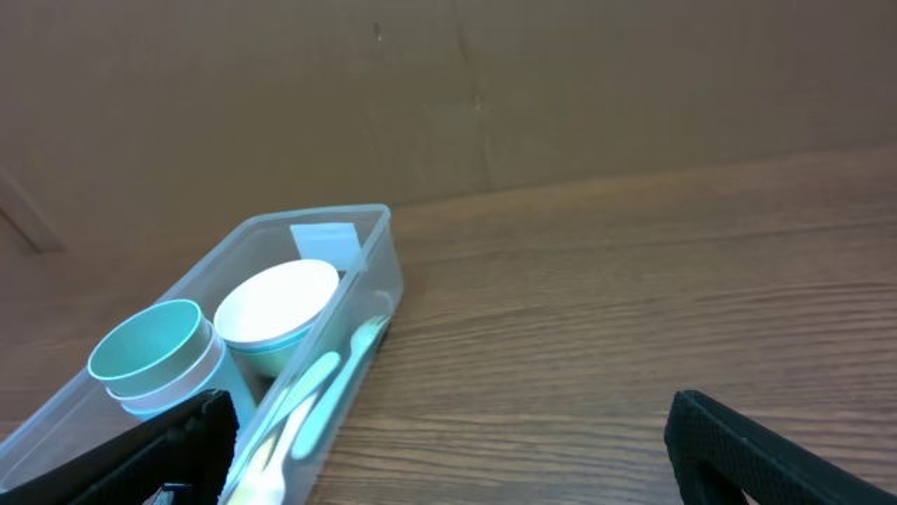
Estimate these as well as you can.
The side offset from the fingertips to the teal cup @ <154, 345> works out to two hundred twenty-seven millimetres left.
To face the container @ <79, 420> head-on, the arm should shift in its camera frame down.
The approach depth from the fingertips to the teal cup @ <154, 345> is about two hundred sixteen millimetres.
In the pointing direction, the distance still to close between the jaws and the container @ <79, 420> is one hundred seventy-two millimetres.
Relative to the jaws, the side-to-side position of the container @ <79, 420> is two hundred sixty-six millimetres left.
